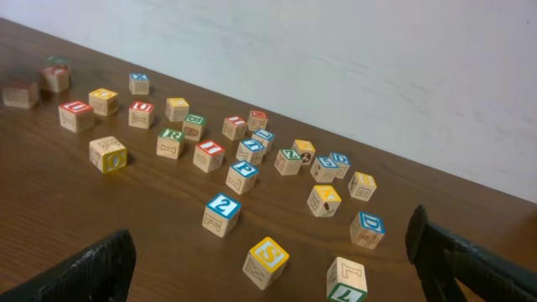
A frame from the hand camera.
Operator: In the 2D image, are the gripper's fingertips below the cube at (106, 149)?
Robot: Yes.
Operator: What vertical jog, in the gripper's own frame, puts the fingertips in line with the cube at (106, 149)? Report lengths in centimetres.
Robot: Go 6.0 centimetres down.
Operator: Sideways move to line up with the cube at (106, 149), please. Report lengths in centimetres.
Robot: Looks like 18.7 centimetres left.
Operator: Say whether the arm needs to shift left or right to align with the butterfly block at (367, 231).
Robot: It's right for the butterfly block at (367, 231).
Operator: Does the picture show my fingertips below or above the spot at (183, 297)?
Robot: The fingertips appear above the spot at (183, 297) in the picture.
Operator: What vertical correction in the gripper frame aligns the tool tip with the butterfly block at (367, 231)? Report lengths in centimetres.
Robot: Shift 15.8 centimetres down.
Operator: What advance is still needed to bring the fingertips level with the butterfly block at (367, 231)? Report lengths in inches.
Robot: 7.5 inches ahead.
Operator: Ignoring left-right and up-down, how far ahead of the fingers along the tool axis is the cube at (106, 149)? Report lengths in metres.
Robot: Roughly 0.215 metres ahead of the tips.
